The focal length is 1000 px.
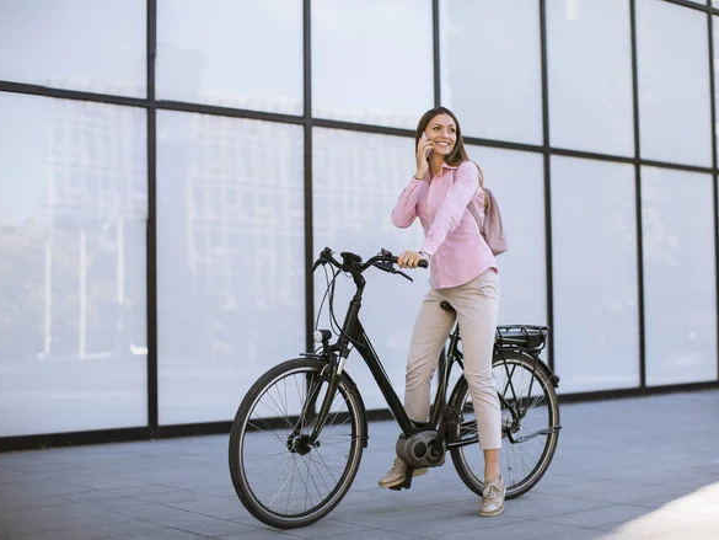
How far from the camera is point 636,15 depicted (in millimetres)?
11377

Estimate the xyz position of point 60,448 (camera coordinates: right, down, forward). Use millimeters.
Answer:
(-2167, 1293, 7254)

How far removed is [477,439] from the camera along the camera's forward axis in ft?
15.8

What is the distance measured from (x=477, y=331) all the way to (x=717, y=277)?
27.2ft

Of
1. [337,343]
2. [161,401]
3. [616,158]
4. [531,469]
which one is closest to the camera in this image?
[337,343]

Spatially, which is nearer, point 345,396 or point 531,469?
point 345,396

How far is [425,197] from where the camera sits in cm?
484

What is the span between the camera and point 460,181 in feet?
15.1

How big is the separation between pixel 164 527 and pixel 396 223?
177 cm

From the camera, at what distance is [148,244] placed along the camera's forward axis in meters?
7.75

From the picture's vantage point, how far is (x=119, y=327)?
762 centimetres

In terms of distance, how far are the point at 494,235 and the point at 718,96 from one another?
338 inches

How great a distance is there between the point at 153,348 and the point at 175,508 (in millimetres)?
3000

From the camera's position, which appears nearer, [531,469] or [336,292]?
[531,469]

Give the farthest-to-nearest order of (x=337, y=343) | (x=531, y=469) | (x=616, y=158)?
(x=616, y=158), (x=531, y=469), (x=337, y=343)

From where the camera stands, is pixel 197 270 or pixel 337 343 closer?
pixel 337 343

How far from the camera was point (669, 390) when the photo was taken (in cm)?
1142

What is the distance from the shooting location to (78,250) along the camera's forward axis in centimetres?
746

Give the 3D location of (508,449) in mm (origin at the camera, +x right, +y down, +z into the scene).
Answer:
(769, 928, 5167)

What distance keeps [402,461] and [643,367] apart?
7.08 m

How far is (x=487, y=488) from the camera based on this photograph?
15.3ft

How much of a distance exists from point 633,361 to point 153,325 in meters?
5.71

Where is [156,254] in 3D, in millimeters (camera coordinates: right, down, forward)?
(-1583, -125, 7800)
